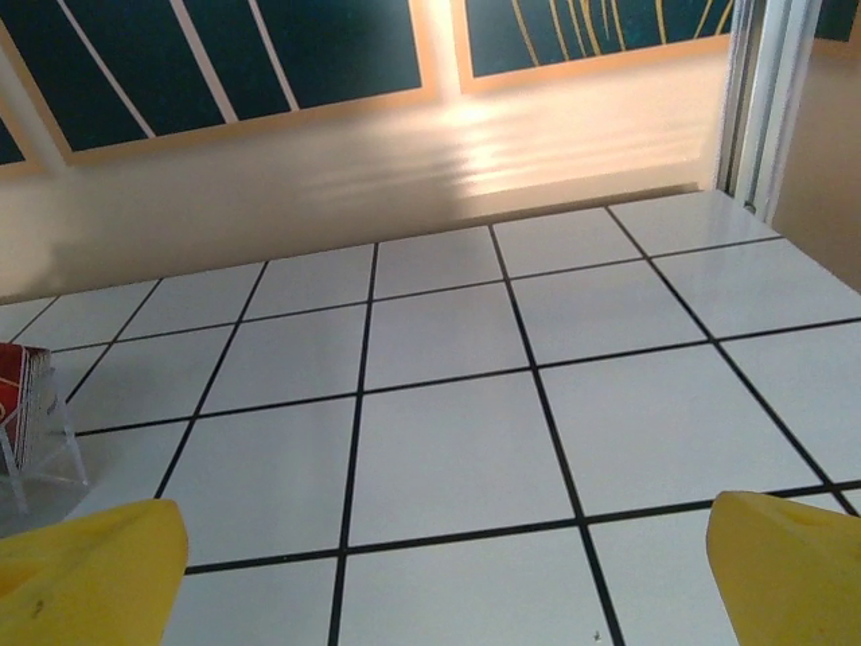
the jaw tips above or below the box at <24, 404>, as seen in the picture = below
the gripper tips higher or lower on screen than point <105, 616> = higher
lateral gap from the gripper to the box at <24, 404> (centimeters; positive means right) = -19.0
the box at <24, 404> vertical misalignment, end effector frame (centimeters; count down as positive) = 6.8
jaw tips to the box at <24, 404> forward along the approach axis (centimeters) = 13.4
